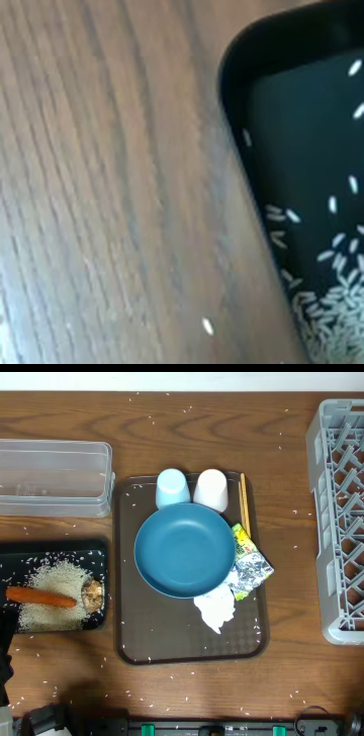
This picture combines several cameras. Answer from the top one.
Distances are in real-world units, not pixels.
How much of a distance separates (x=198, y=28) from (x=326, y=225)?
0.090 m

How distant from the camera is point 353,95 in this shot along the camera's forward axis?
0.932ft

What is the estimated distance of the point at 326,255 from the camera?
0.901 ft

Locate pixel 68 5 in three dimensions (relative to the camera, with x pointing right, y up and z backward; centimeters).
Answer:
(-4.2, 6.6, -28.4)

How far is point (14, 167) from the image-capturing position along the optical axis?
0.273 meters

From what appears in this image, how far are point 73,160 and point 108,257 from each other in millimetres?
38

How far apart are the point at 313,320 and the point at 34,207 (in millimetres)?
112

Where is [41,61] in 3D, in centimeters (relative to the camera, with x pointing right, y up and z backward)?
(-5.2, 4.4, -28.0)

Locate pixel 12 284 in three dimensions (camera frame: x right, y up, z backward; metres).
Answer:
(-0.061, -0.038, -0.267)

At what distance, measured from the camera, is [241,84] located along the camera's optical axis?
0.913ft

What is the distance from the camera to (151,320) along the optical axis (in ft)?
0.881

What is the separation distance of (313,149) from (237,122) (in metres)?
0.031

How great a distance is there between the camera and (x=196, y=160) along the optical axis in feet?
0.913

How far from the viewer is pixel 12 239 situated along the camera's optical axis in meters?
0.269

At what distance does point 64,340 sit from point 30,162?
0.066 metres

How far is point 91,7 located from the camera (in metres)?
0.284

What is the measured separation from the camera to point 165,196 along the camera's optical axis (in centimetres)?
27.6
